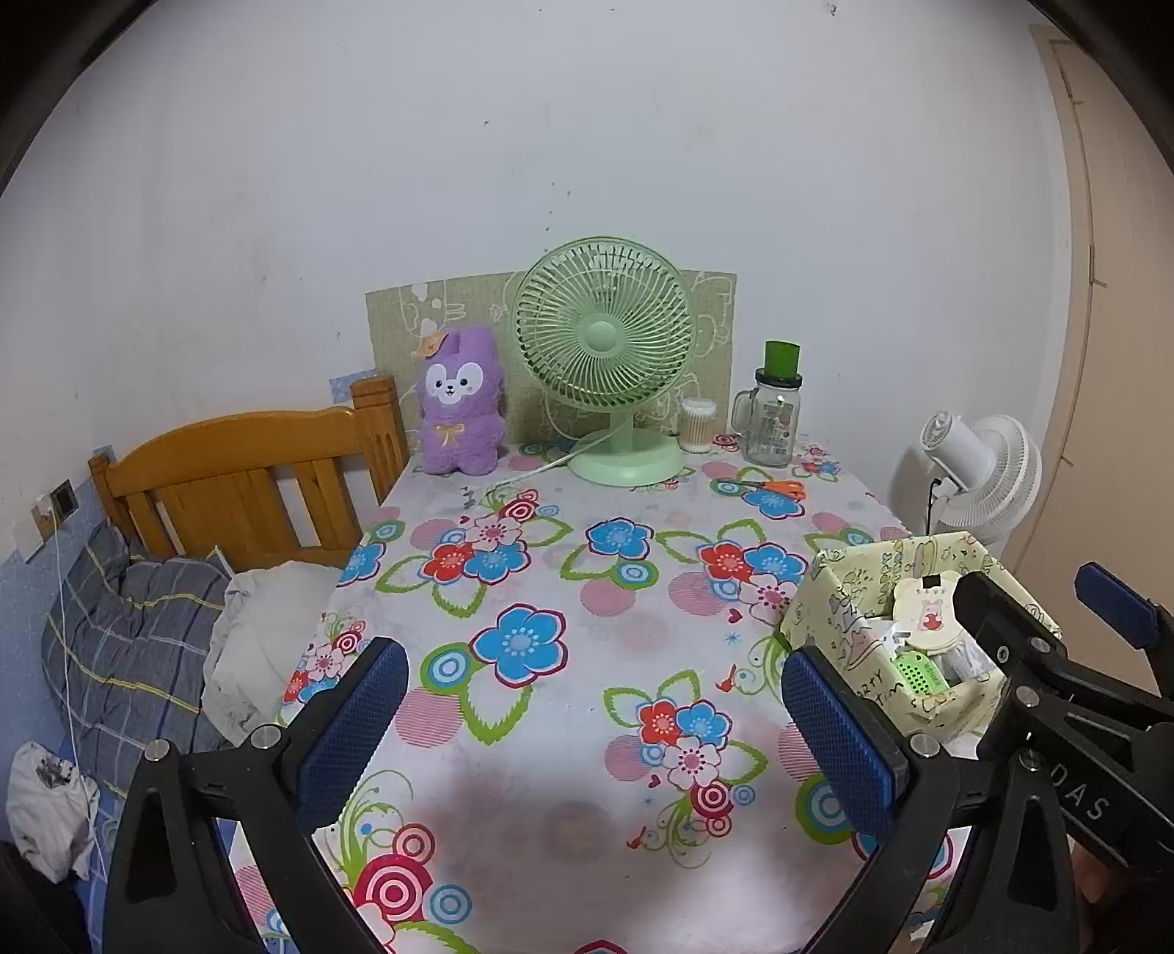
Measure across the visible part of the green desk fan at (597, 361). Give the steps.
Physical span ≈ 19.9 cm
Endpoints: (522, 361), (687, 361)
Span in pixels = 687 − 522 = 165 px
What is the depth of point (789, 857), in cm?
20.3
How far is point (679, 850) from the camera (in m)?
0.221
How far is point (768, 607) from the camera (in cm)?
40.6
